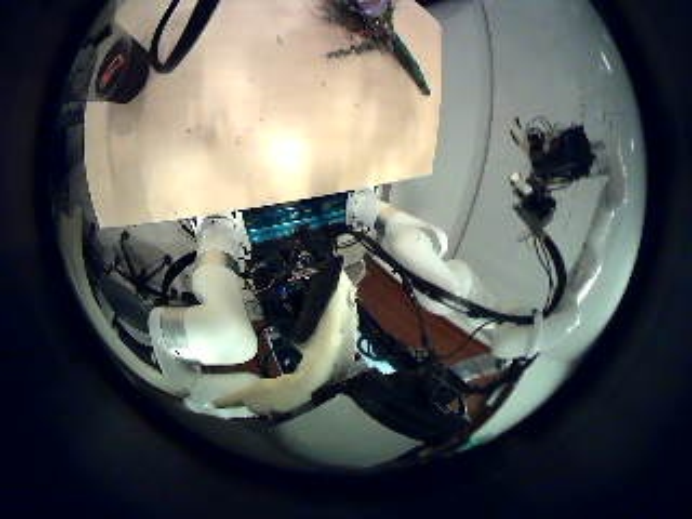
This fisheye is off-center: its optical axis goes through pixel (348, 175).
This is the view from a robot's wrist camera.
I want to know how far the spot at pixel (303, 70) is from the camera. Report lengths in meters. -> I'd estimate 0.322 m.
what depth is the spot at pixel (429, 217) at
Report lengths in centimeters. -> Maybe 124.1 cm.
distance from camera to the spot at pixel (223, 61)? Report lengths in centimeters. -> 22.7 cm.
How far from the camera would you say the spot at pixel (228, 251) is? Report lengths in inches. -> 10.4 in from the camera.
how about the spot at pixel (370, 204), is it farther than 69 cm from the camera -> No.
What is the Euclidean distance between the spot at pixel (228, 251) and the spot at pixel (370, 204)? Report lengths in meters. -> Close to 0.409 m.
